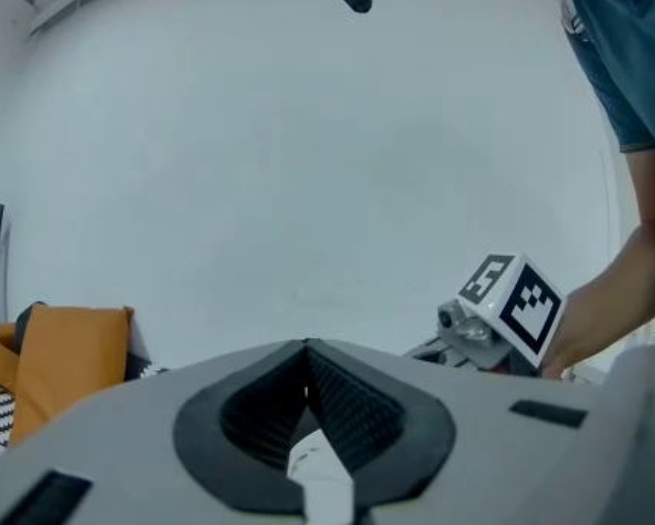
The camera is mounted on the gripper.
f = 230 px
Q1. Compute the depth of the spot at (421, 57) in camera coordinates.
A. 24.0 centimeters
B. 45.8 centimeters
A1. B

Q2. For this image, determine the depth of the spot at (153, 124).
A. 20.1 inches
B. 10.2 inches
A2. A

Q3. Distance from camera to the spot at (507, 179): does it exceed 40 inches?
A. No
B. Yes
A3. A

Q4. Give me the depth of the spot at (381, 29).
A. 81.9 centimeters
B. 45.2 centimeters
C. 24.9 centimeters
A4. B

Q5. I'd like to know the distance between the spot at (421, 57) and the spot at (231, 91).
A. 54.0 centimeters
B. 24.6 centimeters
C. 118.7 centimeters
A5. A

